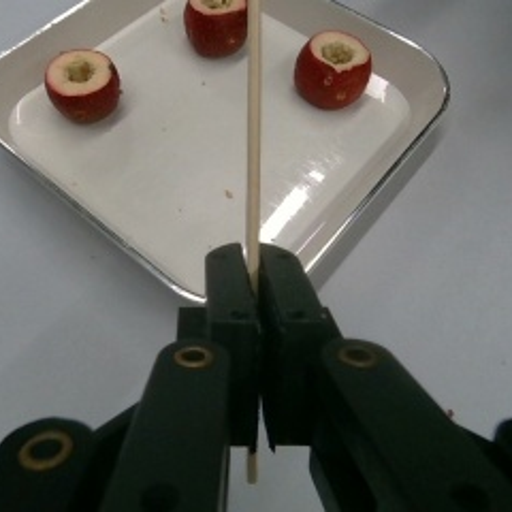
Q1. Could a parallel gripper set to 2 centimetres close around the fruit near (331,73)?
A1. no

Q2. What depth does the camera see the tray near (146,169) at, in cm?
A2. 18.1 centimetres

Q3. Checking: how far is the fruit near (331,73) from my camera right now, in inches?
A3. 7.1 inches

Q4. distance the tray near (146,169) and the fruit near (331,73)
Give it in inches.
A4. 3.2 inches

